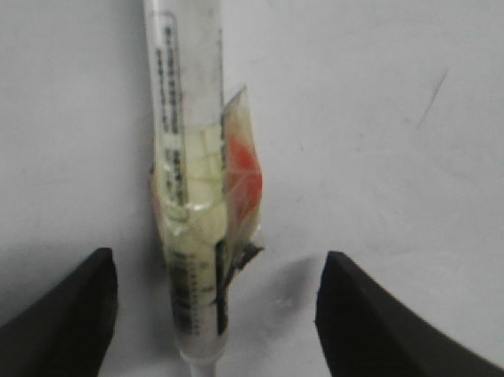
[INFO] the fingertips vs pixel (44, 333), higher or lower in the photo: higher
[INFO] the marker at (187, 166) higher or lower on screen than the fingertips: higher
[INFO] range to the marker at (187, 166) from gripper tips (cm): 3.9
